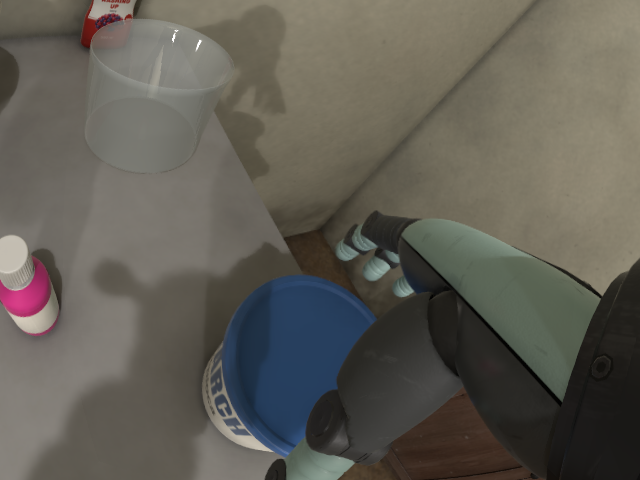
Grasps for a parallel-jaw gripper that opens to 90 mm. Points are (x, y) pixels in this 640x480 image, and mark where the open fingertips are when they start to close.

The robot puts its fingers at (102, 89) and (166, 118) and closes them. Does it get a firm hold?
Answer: No

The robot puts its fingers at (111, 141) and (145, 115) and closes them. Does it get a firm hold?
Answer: No

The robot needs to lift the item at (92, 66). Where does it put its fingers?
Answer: [[80, 108], [117, 87]]

